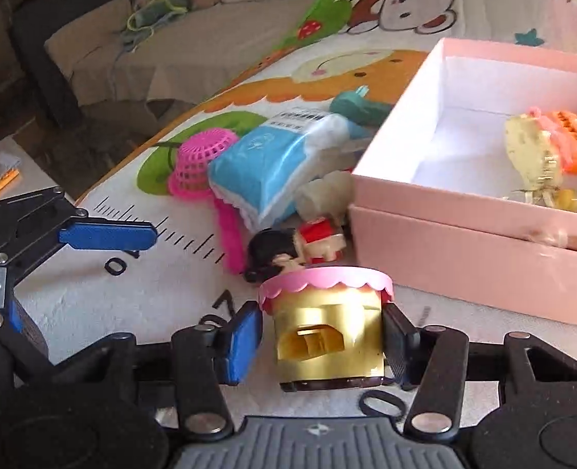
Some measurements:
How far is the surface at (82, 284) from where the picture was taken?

roughly 10.1 in

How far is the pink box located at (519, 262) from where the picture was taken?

roughly 5.5 in

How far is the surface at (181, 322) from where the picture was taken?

roughly 8.4 in

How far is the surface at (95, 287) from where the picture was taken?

roughly 9.9 in

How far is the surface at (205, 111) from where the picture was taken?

roughly 17.0 in

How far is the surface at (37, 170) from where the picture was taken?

roughly 31.0 in

